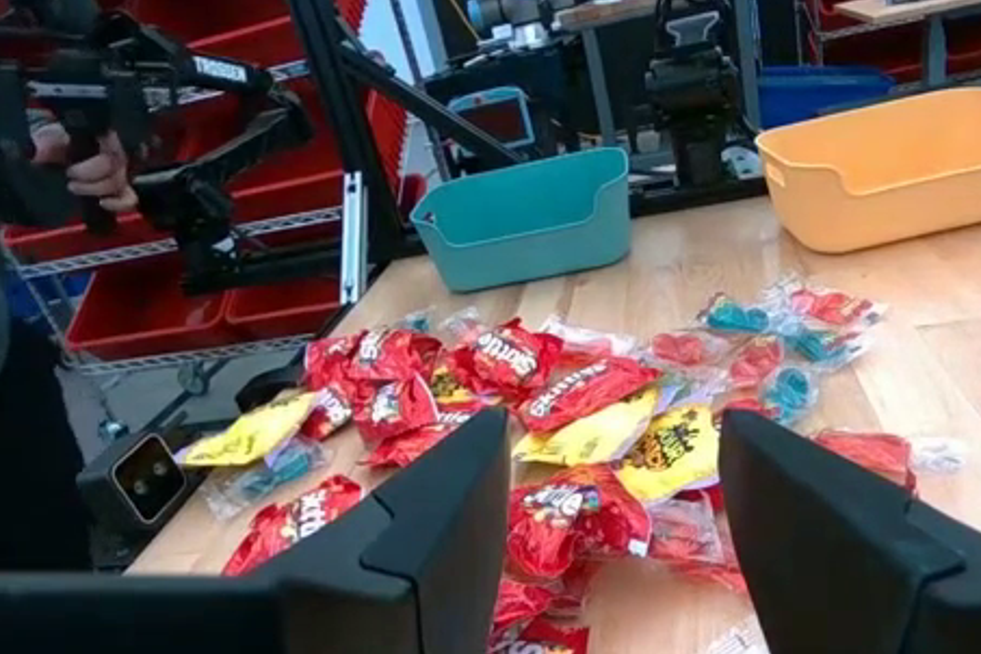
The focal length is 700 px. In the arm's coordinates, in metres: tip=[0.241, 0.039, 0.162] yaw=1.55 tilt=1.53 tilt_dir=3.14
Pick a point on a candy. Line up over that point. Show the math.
Candy: pixel (577, 516)
Spot straight below the gripper: below the picture
Error right in the picture ≈ -0.033 m
Error up in the picture ≈ 0.141 m
Picture right, in the arm's axes = (cos(yaw), sin(yaw)) = (cos(1.55), sin(1.55)) = (0.021, 1.000)
Picture up, in the arm's axes = (-sin(yaw), cos(yaw)) = (-1.000, 0.021)
Move = error right · picture right + error up · picture up = -0.033 · (0.021, 1.000) + 0.141 · (-1.000, 0.021) = (-0.142, -0.030) m
New position = tip + move = (0.241, 0.039) + (-0.142, -0.030) = (0.099, 0.009) m
Distance to move = √((-0.142)² + (-0.030)²) = 0.145 m
Lined up already (within 0.02 m)? 0.145 ≥ 0.02, so no
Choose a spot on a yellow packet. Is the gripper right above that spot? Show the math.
Yellow packet: pixel (263, 427)
Spot straight below the gripper: below the picture
Error right in the picture ≈ -0.241 m
Error up in the picture ≈ 0.299 m
Picture right, in the arm's axes = (cos(yaw), sin(yaw)) = (cos(1.55), sin(1.55)) = (0.021, 1.000)
Picture up, in the arm's axes = (-sin(yaw), cos(yaw)) = (-1.000, 0.021)
Move = error right · picture right + error up · picture up = -0.241 · (0.021, 1.000) + 0.299 · (-1.000, 0.021) = (-0.304, -0.235) m
New position = tip + move = (0.241, 0.039) + (-0.304, -0.235) = (-0.063, -0.196) m
Distance to move = √((-0.304)² + (-0.235)²) = 0.384 m
Lined up (within 0.02 m)? 0.384 ≥ 0.02, so no
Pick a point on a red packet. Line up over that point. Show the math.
Red packet: pixel (286, 522)
Spot straight below the gripper: below the picture
Error right in the picture ≈ -0.195 m
Error up in the picture ≈ 0.207 m
Picture right, in the arm's axes = (cos(yaw), sin(yaw)) = (cos(1.55), sin(1.55)) = (0.021, 1.000)
Picture up, in the arm's axes = (-sin(yaw), cos(yaw)) = (-1.000, 0.021)
Move = error right · picture right + error up · picture up = -0.195 · (0.021, 1.000) + 0.207 · (-1.000, 0.021) = (-0.211, -0.191) m
New position = tip + move = (0.241, 0.039) + (-0.211, -0.191) = (0.030, -0.152) m
Distance to move = √((-0.211)² + (-0.191)²) = 0.285 m
Lined up already (within 0.02 m)? 0.285 ≥ 0.02, so no
